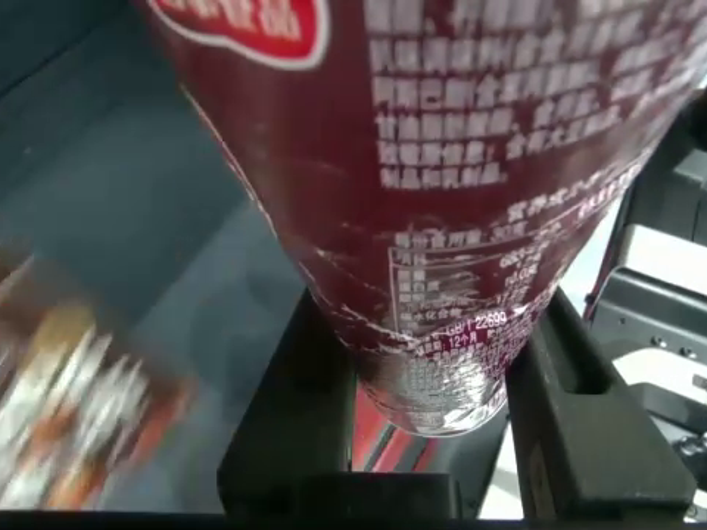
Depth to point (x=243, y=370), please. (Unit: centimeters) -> 28.1
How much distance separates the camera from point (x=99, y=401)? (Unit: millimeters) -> 200
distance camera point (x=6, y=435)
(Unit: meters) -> 0.168
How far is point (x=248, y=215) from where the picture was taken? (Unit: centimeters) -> 34.0
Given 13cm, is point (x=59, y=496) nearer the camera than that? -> No
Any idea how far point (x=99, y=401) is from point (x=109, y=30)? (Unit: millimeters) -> 304
